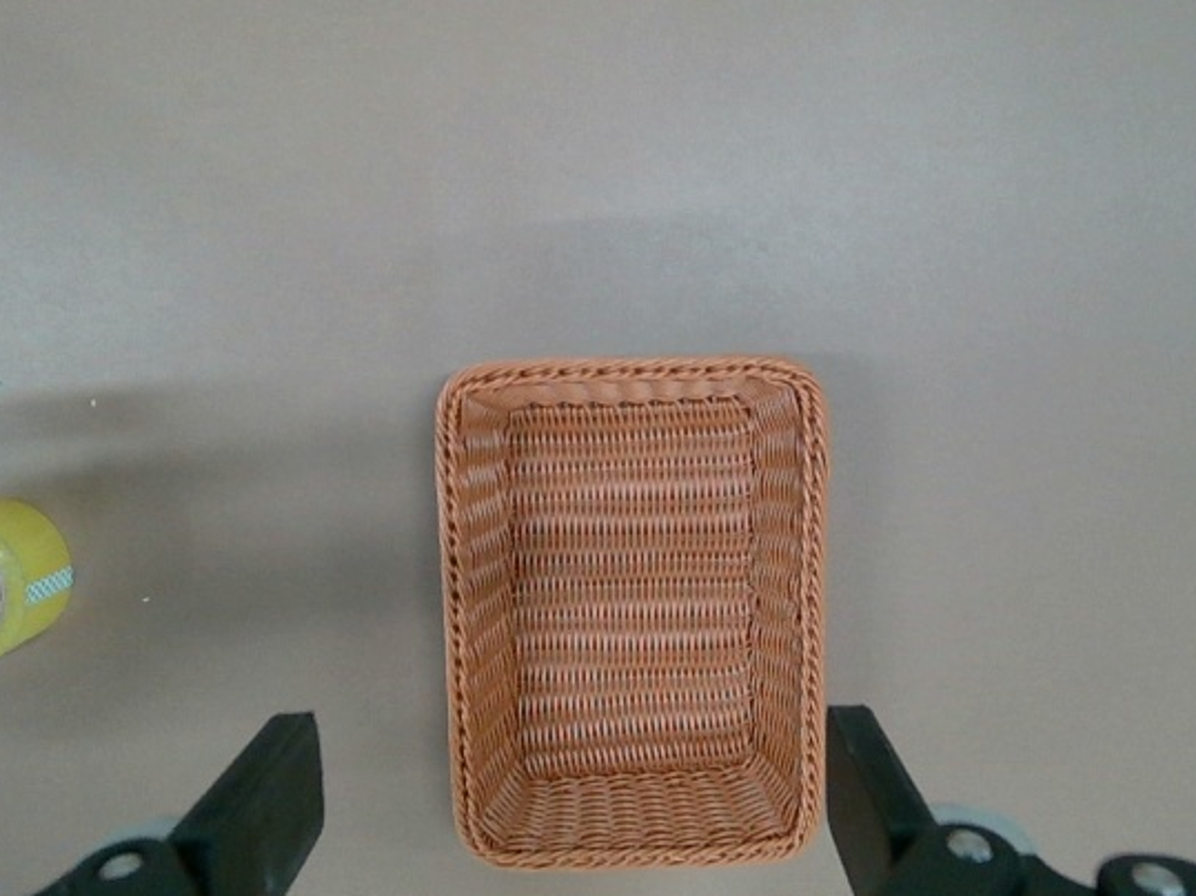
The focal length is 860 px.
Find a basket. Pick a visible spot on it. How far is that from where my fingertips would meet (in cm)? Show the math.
Where the fingertips would meet: at (574, 724), depth ≈ 16.4 cm
Basket: at (633, 502), depth ≈ 59.8 cm
Forward = object depth − fingertip depth = 59.8 − 16.4 = 43.4 cm
Right of the fingertips ≈ 1.3 cm
Down from the fingertips ≈ 0.3 cm
Straight-line distance = √(forward² + right² + down²) = √(43.4² + 1.3² + 0.3²) = 43.4 cm
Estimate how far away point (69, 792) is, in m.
0.628
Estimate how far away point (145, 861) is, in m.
0.103
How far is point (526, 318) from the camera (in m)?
0.586
